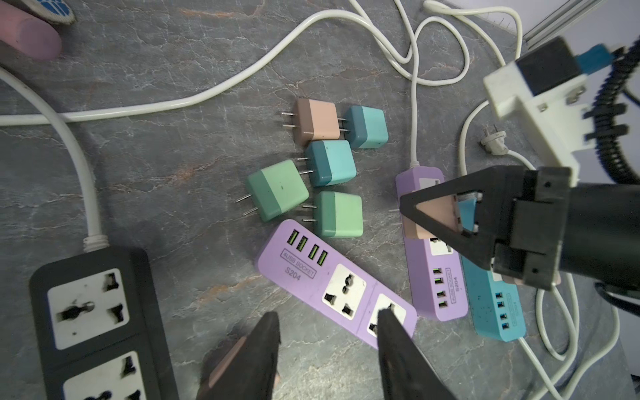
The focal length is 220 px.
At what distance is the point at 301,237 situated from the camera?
197mm

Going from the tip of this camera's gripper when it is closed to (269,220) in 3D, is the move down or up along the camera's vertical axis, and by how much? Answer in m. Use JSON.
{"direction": "up", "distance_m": 0.031}

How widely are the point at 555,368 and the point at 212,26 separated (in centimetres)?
60.4

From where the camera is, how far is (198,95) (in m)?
0.217

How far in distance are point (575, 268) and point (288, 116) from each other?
0.257 m

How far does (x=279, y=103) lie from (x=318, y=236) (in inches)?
5.74

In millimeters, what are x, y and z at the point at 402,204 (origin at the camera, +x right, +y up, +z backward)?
(71, -7, -205)

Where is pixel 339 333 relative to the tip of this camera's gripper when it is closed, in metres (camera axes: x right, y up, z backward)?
(0.016, -0.074, -0.125)

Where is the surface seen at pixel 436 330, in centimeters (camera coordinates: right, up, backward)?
(13.0, -14.5, -26.1)

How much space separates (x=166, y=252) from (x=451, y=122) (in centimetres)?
40.7

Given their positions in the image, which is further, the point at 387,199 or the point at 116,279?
the point at 387,199

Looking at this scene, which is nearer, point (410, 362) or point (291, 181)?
point (410, 362)

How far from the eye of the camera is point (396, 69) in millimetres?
339

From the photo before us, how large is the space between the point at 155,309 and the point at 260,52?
257 mm

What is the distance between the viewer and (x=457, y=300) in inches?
9.60

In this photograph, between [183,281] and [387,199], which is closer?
[183,281]

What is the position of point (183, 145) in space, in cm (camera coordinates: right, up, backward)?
(-13.0, 4.4, -20.8)

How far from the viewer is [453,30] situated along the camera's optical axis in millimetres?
419

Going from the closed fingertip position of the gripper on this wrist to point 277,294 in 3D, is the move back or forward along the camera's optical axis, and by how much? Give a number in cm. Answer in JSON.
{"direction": "forward", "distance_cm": 11.3}

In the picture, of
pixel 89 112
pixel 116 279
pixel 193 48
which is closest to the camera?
pixel 116 279

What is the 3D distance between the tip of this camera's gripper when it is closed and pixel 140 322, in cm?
13.1

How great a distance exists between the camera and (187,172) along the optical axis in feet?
0.667

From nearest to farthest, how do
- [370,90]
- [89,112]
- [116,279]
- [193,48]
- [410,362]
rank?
1. [410,362]
2. [116,279]
3. [89,112]
4. [193,48]
5. [370,90]

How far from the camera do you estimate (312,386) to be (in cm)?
20.0

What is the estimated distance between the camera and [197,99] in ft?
0.710

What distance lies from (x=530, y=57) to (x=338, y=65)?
20.4cm

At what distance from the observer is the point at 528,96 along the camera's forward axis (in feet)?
0.507
